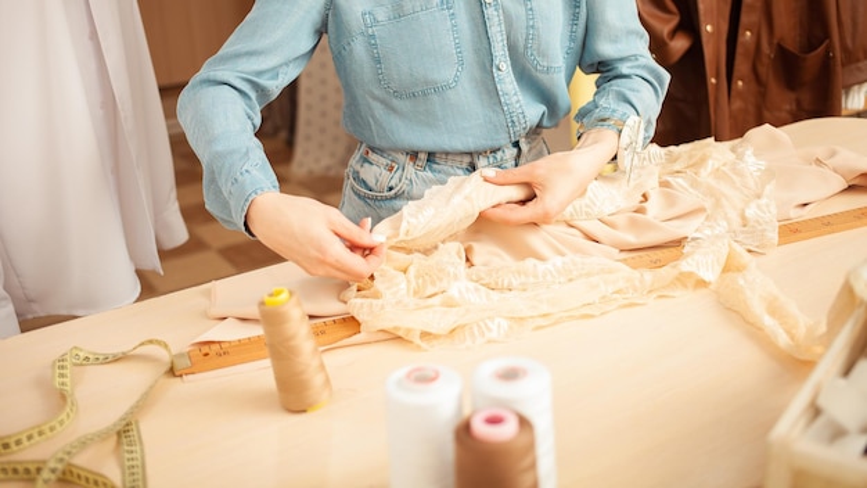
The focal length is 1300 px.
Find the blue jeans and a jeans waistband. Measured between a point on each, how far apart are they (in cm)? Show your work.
Blue jeans: at (420, 172), depth ≈ 198.0 cm
Jeans waistband: at (470, 157), depth ≈ 200.0 cm
Difference across the image ≈ 8.0 cm
Depth difference = 200.0 − 198.0 = 2.0 cm
Distance = √(difference across the image² + depth difference²) = √(8.0² + 2.0²) = 8.2 cm
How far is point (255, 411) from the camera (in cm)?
156.9
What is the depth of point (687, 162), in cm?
205.0
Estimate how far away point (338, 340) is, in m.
1.681
